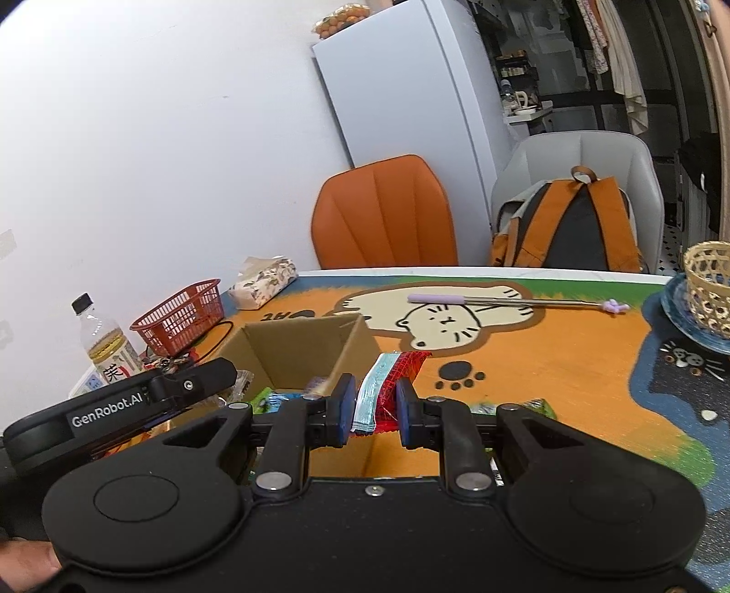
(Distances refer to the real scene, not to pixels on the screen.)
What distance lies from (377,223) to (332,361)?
87.0 cm

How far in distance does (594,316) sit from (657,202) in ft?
1.420

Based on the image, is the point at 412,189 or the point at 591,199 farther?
the point at 412,189

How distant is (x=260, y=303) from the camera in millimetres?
685

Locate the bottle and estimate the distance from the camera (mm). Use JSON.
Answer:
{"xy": [110, 349], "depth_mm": 348}

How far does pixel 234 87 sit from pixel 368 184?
22.72 inches

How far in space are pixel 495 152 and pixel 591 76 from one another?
2.269 m

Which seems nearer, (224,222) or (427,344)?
(427,344)

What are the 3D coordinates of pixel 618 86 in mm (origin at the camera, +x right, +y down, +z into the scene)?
(1627, -1432, 1481)

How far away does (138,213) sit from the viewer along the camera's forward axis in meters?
0.696

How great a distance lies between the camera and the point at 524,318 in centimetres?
39.9

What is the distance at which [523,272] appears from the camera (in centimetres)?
49.5

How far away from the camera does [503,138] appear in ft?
3.747

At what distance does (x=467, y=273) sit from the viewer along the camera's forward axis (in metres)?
0.548

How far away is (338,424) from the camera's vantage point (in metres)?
0.094

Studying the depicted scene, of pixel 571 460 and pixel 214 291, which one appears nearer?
pixel 571 460

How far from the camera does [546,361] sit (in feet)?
1.061

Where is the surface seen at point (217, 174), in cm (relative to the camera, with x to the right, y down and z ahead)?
(-45.4, -36.7, 86.7)
